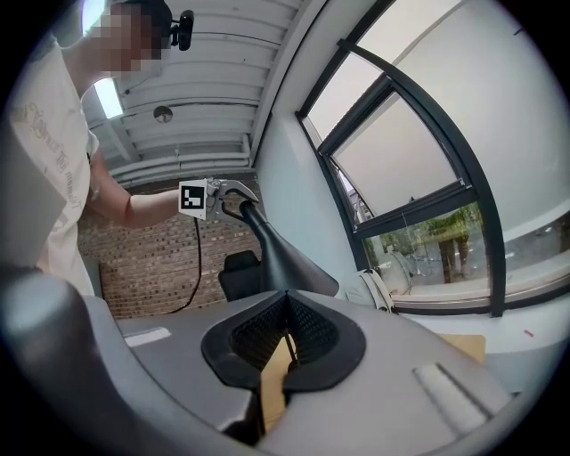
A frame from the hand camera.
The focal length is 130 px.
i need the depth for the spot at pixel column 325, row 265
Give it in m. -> Around 1.003m.
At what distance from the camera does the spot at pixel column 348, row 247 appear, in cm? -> The depth is 103.9cm.
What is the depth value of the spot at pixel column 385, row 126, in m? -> It's roughly 0.737m from the lens.
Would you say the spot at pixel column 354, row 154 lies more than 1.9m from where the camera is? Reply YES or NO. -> NO
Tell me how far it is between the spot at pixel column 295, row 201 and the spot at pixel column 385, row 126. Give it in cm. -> ~97.8cm
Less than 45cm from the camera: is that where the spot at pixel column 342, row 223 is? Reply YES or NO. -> NO
